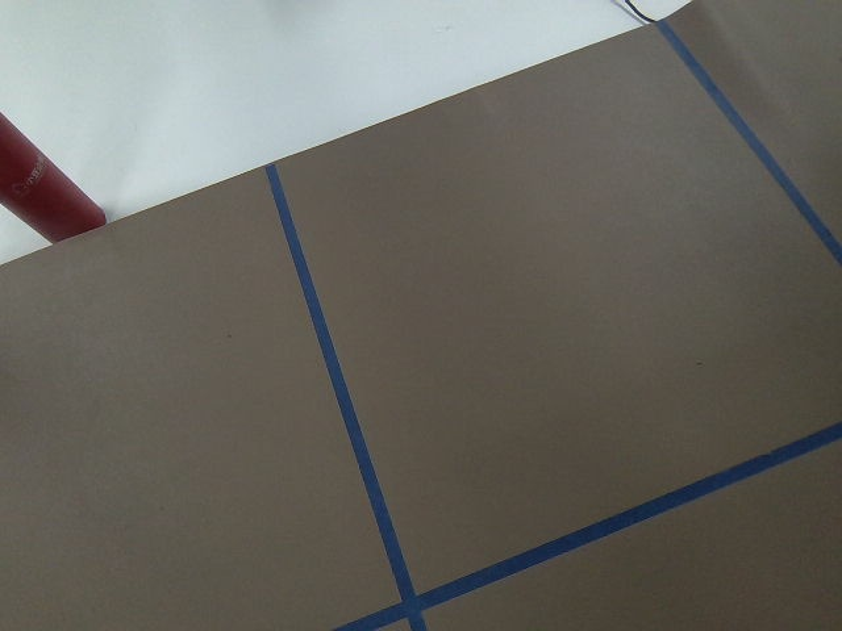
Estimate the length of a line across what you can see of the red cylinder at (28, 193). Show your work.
Physical size ≈ 6.0 cm
Opposite edges: (12, 210), (55, 166)
Size in the image = √((55 - 12)² + (210 - 166)²) = 62 px
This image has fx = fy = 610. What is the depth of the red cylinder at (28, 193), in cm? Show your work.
Distance from the camera = focal length × physical size / size in the image = 610 × 6.0 / 62 = 59.0 cm
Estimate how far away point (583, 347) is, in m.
0.473
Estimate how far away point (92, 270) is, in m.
0.553
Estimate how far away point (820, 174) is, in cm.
50.7
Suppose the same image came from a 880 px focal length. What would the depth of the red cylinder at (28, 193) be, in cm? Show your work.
Distance from the camera = focal length × physical size / size in the image = 880 × 6.0 / 62 = 85.2 cm
